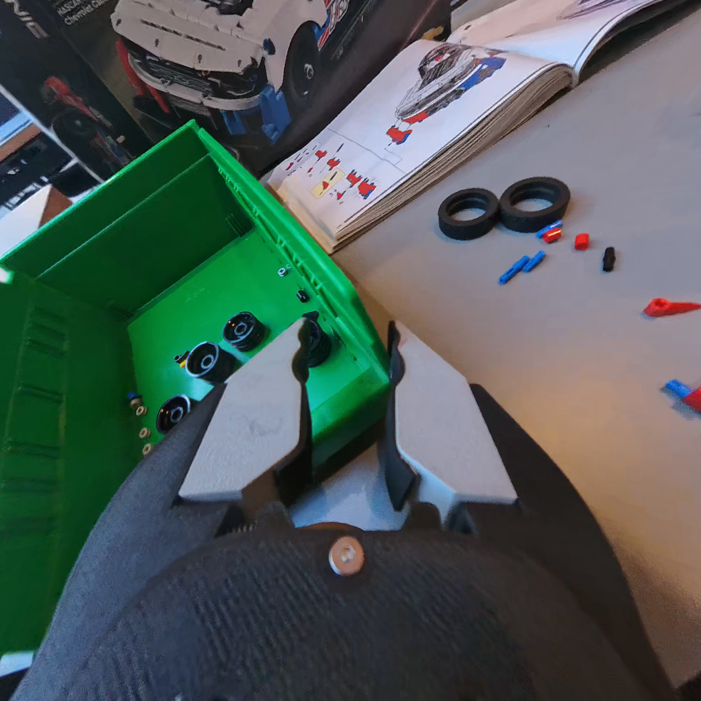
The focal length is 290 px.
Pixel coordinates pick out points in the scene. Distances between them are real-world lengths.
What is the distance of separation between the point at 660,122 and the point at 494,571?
33.4 cm

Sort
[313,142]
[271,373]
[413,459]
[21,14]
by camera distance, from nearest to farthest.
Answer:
[413,459], [271,373], [21,14], [313,142]

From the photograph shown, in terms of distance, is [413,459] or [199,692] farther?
[413,459]

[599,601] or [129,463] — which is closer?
[599,601]

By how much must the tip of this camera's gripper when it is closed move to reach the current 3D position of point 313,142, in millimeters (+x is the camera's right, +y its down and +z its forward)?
(-46, -243, 213)

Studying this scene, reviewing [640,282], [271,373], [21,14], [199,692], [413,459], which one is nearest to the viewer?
[199,692]

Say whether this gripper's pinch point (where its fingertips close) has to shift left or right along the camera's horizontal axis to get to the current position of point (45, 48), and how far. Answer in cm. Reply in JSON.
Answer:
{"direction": "left", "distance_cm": 25.0}

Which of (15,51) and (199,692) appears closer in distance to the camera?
(199,692)

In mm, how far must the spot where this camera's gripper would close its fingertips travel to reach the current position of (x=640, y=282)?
170

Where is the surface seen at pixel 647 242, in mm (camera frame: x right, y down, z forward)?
(180, -66, 179)

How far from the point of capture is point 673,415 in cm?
13.7

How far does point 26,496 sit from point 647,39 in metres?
0.588

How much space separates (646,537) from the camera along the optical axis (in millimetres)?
122

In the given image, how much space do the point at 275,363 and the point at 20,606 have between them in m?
0.183

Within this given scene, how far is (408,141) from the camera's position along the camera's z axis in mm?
273

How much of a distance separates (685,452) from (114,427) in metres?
0.357

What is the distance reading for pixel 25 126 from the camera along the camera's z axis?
113.2cm

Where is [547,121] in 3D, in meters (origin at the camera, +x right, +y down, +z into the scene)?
(0.171, -0.199, 0.256)

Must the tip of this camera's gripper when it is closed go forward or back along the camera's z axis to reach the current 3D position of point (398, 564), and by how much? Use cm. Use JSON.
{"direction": "back", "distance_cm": 10.3}

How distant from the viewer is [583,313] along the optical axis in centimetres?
17.2

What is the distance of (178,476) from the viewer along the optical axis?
6.6 cm

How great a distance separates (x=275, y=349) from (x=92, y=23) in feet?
1.172

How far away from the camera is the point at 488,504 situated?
0.062 m

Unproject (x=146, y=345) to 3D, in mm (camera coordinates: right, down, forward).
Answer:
(-208, -5, 299)

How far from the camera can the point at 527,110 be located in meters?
0.259

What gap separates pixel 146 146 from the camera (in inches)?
12.33

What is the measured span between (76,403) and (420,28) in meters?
0.536
